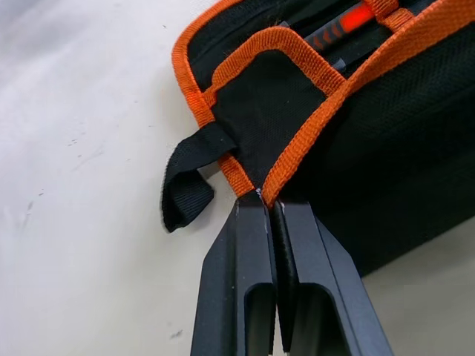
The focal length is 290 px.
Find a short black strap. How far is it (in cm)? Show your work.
Position in the image: (187, 194)
Edge pixels: (168, 230), (216, 122)
Span in pixels = √((216 - 168)² + (230 - 122)²) = 118 px
Actual span ≈ 5.4 cm
Distance = focal length × actual span / span in pixels = 290 × 5.4 / 118 = 13.3 cm
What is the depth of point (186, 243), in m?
0.136
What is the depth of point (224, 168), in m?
0.130
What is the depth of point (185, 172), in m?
0.126
